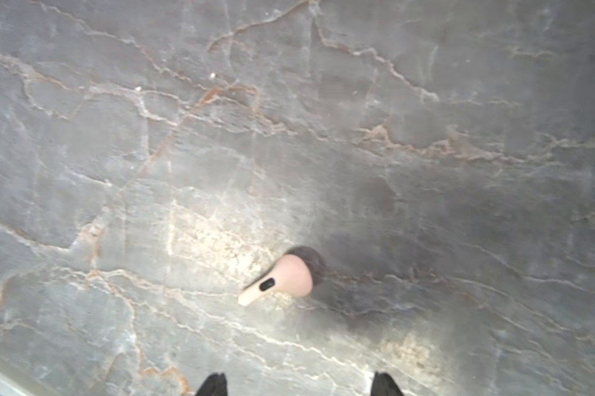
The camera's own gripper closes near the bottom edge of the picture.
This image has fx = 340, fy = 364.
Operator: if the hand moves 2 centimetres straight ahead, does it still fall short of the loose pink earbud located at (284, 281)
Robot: yes
